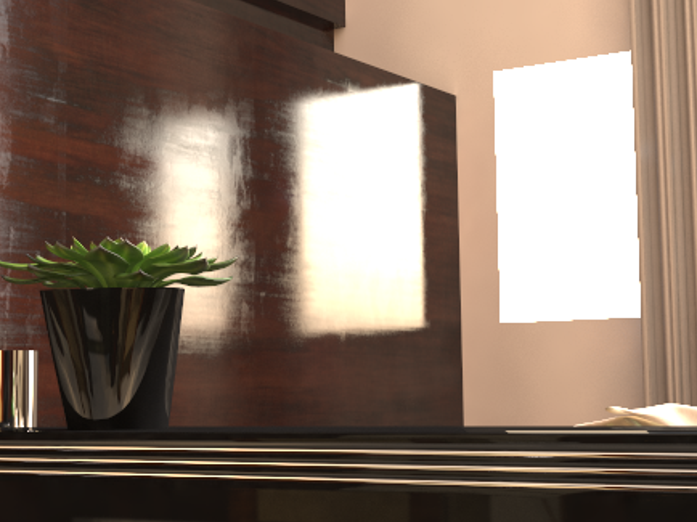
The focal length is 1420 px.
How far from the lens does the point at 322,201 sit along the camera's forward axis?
18.1ft

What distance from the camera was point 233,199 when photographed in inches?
198

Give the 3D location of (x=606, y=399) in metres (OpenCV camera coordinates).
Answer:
(1.08, 0.58, 6.02)

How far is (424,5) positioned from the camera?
664 centimetres

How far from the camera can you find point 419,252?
20.1 ft

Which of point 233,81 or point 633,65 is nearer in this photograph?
point 233,81

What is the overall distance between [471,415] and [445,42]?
1708 millimetres

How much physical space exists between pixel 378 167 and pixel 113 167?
1.64 metres

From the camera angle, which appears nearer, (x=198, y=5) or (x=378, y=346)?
(x=198, y=5)

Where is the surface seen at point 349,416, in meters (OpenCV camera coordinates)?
(0.00, 0.61, 5.58)

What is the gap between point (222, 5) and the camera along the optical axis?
6147mm

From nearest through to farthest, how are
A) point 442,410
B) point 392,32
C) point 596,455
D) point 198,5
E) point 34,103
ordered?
point 596,455
point 34,103
point 198,5
point 442,410
point 392,32

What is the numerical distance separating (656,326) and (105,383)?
467cm

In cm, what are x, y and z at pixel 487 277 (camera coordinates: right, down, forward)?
(62, 7, 636)

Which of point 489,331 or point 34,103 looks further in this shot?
point 489,331

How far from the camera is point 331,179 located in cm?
558

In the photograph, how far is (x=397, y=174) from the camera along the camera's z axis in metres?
6.02

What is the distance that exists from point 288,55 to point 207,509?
4.20 m

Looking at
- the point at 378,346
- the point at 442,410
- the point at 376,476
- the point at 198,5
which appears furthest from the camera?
the point at 442,410

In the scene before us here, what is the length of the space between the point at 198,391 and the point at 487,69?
239cm

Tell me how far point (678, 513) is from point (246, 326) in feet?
13.2

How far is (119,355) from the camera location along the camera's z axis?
1.46 metres

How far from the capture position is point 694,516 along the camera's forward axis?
106 centimetres
